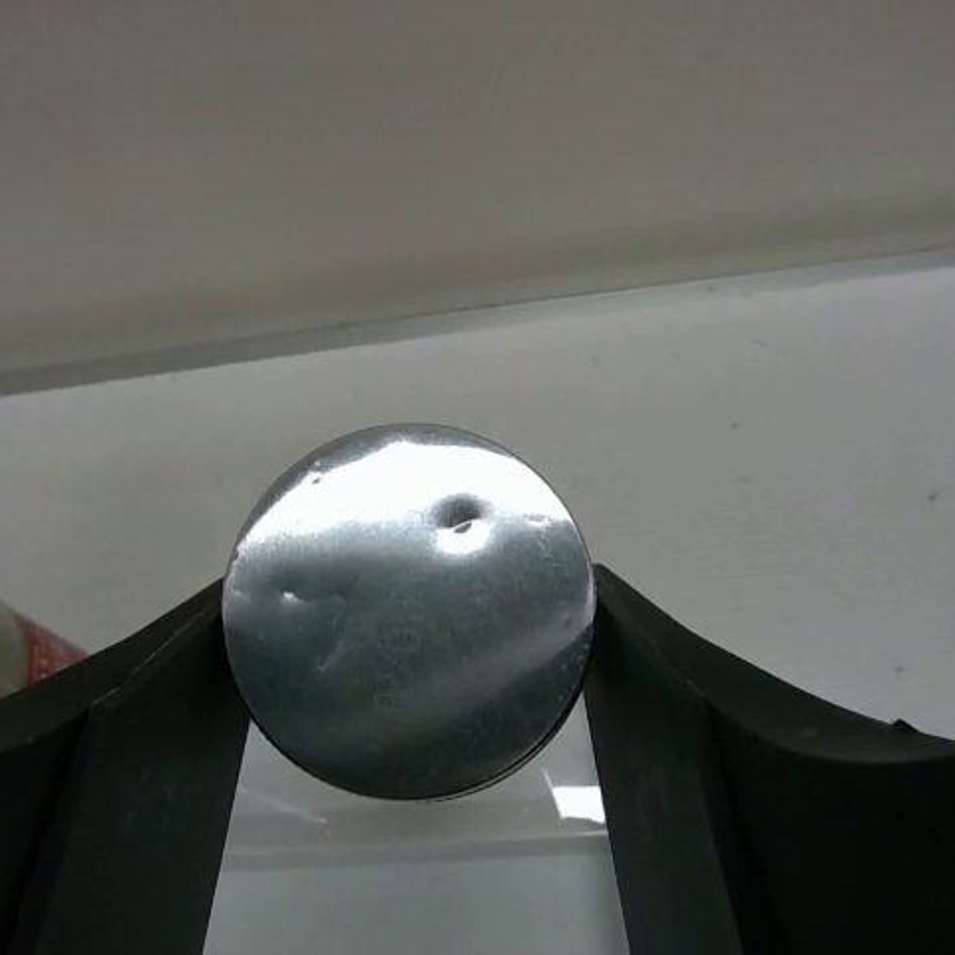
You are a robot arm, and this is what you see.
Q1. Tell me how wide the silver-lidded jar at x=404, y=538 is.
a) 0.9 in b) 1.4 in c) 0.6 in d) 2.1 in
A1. d)

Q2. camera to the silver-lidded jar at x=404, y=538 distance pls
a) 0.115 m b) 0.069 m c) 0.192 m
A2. a)

